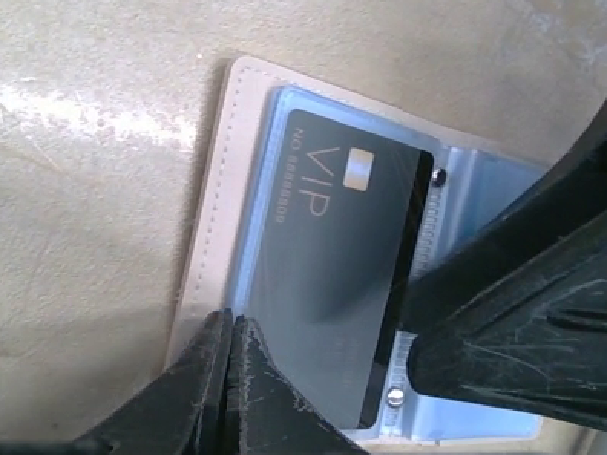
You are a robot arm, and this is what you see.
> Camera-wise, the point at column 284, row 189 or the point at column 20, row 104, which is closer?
the point at column 20, row 104
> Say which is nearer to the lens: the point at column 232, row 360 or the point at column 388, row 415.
the point at column 232, row 360
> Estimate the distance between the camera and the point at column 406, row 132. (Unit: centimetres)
about 18.1 centimeters
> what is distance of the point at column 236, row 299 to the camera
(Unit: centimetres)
about 15.6 centimeters
